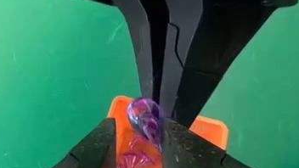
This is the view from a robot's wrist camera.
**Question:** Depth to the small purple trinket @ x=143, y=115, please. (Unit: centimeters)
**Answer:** 12.1 cm

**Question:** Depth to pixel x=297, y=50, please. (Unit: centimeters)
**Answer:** 37.3 cm

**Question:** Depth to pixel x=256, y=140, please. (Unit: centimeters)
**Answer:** 32.3 cm

